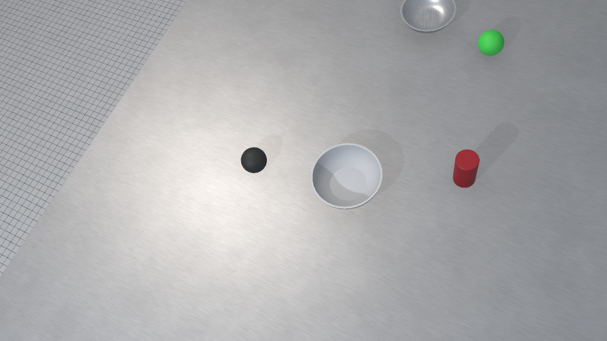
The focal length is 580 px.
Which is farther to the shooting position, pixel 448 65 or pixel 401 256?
pixel 448 65

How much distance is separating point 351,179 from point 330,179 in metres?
0.03

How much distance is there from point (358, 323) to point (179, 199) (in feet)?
1.10

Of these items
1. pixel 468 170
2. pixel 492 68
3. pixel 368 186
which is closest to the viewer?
pixel 468 170

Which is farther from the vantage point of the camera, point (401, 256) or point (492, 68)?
point (492, 68)

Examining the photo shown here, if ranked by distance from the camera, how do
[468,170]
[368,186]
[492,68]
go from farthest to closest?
[492,68]
[368,186]
[468,170]

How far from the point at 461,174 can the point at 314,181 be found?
0.21 meters

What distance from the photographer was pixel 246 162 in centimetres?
87.3

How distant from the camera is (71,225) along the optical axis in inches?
36.16

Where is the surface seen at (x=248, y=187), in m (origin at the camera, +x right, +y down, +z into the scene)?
(-0.085, 0.026, 0.894)

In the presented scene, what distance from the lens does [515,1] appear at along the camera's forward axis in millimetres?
958

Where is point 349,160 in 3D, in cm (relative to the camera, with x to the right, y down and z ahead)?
(6.9, -1.6, 87.3)

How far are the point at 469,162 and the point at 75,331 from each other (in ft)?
2.00

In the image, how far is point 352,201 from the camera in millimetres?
848

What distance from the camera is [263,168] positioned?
887mm

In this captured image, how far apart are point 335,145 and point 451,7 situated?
1.037 ft

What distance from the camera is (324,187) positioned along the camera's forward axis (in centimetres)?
86.2

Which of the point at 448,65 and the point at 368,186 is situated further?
the point at 448,65

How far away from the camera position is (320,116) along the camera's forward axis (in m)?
0.93

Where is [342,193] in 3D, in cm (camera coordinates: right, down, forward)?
(5.8, 3.4, 85.8)

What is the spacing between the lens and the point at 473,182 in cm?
82.5

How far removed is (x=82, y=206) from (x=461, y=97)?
2.041 ft

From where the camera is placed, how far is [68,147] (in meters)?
2.09
